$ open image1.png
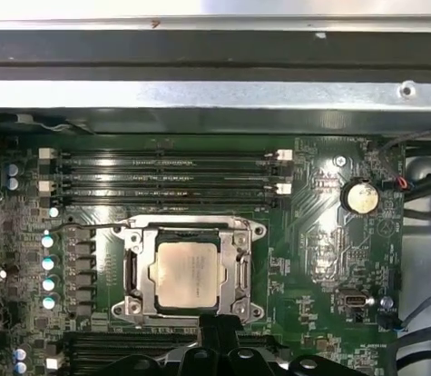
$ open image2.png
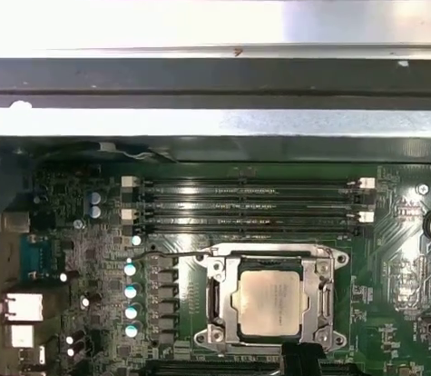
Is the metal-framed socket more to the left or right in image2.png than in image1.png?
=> right
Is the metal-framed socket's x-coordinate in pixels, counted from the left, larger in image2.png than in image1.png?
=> yes
